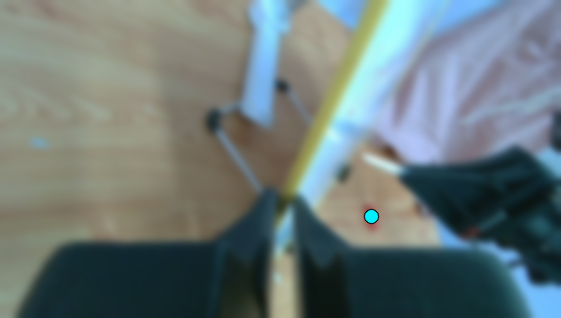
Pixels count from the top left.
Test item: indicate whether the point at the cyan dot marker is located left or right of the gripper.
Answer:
right
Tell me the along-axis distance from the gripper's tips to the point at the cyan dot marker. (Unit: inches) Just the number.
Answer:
6.3
